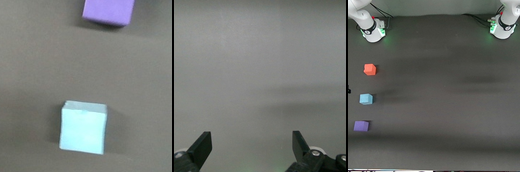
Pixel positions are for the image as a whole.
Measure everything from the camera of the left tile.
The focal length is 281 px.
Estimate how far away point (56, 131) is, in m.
0.459
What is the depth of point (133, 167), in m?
0.447
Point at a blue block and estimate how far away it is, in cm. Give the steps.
Pixel: (84, 126)
Endpoints: (61, 125), (105, 129)
Span in pixels = √((105 − 61)² + (129 − 125)²) = 44 px
Actual span ≈ 6.1 cm
Distance = focal length × actual span ÷ span in pixels = 281 × 6.1 ÷ 44 = 39.0 cm
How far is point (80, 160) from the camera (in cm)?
46.0
